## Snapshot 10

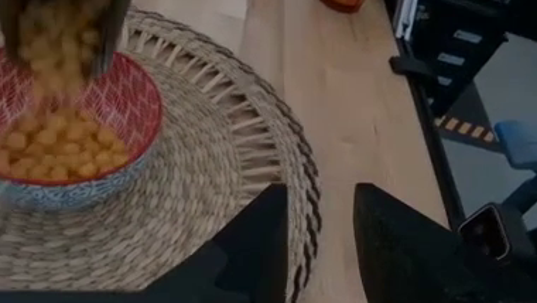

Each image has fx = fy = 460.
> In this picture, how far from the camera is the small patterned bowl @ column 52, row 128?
About 269 millimetres.
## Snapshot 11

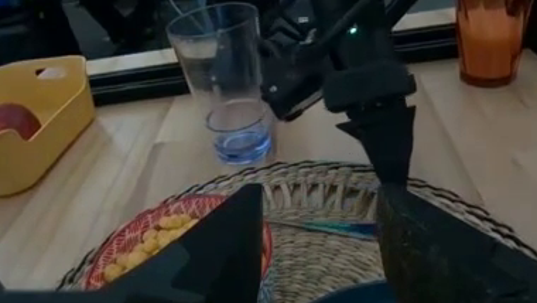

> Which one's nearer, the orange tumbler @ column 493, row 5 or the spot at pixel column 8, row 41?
The orange tumbler @ column 493, row 5.
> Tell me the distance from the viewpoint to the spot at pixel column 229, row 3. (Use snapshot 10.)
About 514 millimetres.
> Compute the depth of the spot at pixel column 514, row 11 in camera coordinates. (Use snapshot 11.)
About 462 millimetres.
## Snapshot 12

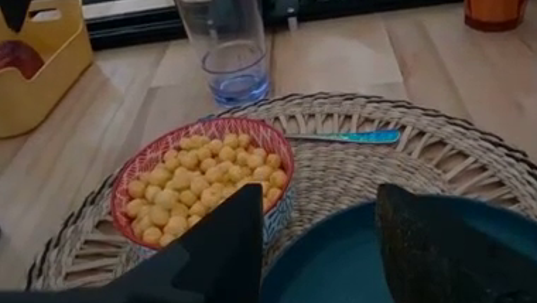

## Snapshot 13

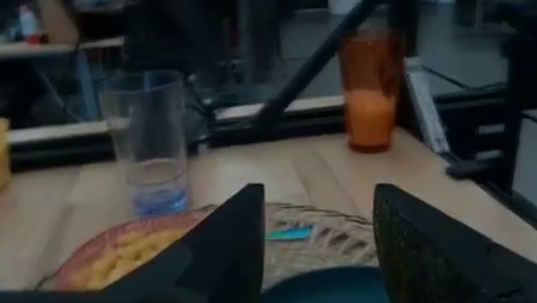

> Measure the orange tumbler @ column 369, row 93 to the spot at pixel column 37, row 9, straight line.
About 2389 millimetres.
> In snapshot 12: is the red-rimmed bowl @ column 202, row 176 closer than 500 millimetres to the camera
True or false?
True.
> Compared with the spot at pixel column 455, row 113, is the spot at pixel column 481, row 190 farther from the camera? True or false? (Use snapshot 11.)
False.
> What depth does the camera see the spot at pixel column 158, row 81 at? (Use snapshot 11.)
About 642 millimetres.
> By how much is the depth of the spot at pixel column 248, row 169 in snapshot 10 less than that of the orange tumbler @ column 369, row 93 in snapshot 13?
237 millimetres.
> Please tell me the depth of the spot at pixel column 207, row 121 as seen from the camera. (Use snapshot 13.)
About 706 millimetres.
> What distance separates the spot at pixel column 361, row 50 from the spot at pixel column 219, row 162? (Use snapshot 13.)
About 240 millimetres.
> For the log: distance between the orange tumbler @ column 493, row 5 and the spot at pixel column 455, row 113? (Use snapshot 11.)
About 121 millimetres.
